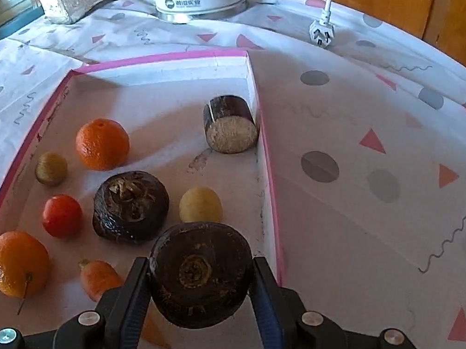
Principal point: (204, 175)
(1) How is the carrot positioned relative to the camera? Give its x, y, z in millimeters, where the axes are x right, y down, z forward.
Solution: (-52, 47, 137)
